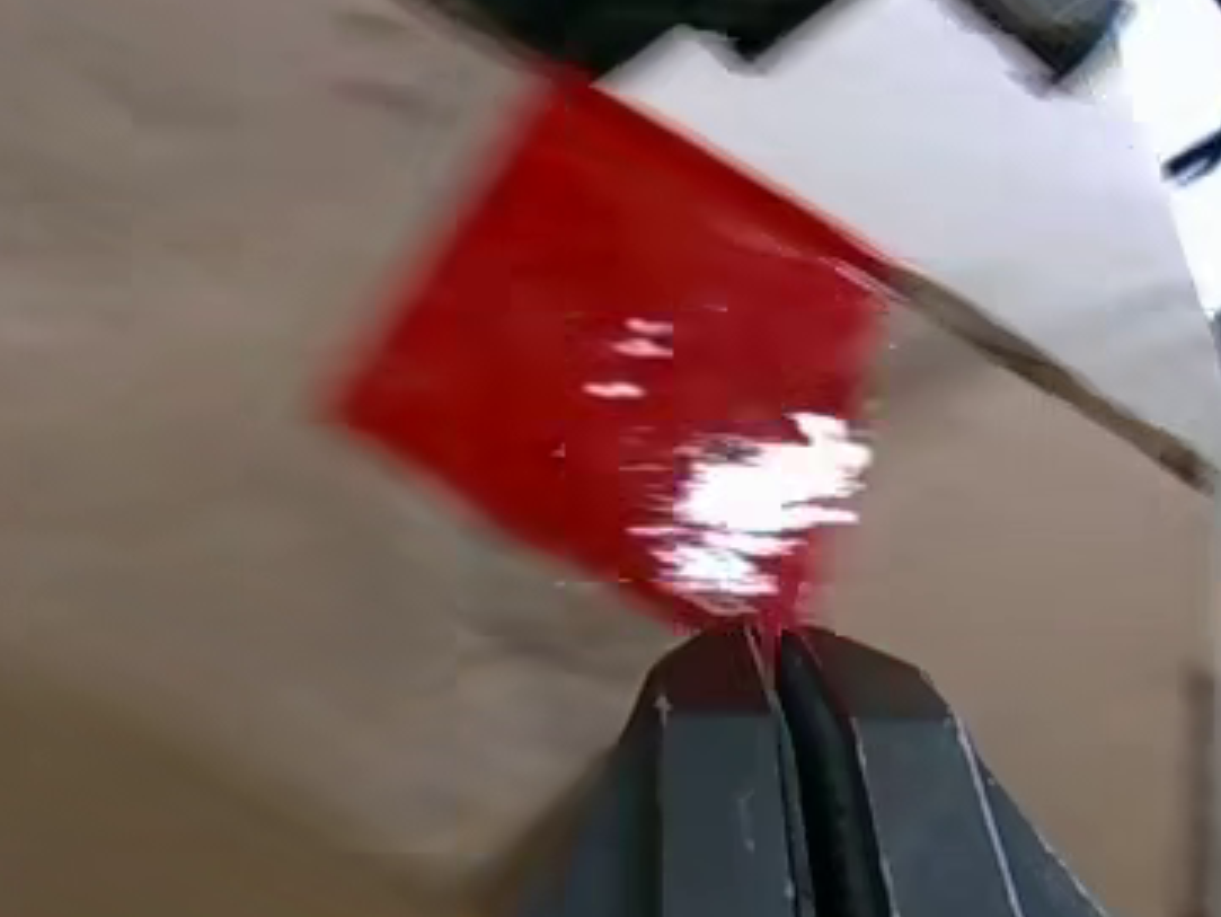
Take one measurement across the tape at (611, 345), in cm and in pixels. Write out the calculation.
Real size ≈ 4.8 cm
Opposite edges: (439, 241), (856, 493)
Size in pixels = √((856 − 439)² + (493 − 241)²) = 487 px
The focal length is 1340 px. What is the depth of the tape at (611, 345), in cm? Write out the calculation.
Depth = focal length × real size ÷ size in pixels = 1340 × 4.8 ÷ 487 = 13.2 cm
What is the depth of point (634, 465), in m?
0.12
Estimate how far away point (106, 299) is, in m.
0.12
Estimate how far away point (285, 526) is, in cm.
10.9
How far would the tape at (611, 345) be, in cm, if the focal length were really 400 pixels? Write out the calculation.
Depth = focal length × real size ÷ size in pixels = 400 × 4.8 ÷ 487 = 3.9 cm
